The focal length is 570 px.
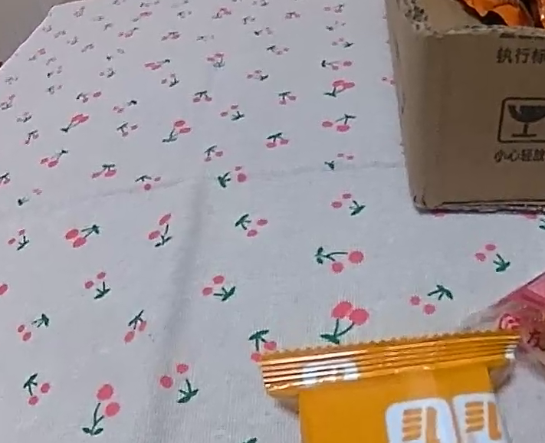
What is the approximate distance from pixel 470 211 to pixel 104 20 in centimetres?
35.4

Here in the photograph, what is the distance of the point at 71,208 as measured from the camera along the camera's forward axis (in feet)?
0.84

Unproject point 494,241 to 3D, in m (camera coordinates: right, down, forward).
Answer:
(0.081, 0.006, 0.200)

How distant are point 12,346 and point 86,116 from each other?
15.8 cm

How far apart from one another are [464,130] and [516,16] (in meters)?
0.14

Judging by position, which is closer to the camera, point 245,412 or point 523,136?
point 245,412

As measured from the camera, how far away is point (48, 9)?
131.9 cm

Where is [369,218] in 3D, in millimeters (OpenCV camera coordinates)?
(37, -2, 218)

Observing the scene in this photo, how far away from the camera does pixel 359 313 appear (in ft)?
0.61

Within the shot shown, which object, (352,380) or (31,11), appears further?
(31,11)

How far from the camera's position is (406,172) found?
0.724 feet

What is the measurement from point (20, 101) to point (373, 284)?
28.6 centimetres

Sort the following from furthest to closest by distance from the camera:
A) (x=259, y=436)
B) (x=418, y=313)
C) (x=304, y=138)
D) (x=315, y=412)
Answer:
(x=304, y=138)
(x=418, y=313)
(x=259, y=436)
(x=315, y=412)

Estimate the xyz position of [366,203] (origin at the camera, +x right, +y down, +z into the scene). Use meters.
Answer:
(0.037, -0.007, 0.224)

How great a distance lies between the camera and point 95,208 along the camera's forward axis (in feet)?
0.82

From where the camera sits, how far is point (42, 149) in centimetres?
30.1

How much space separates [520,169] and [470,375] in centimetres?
9.6

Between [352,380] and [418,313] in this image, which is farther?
[418,313]

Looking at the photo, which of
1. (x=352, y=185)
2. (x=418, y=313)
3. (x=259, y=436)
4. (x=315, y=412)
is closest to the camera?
(x=315, y=412)

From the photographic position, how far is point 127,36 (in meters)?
0.40

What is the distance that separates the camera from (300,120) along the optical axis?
0.903ft

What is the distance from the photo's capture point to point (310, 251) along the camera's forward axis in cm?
21.0
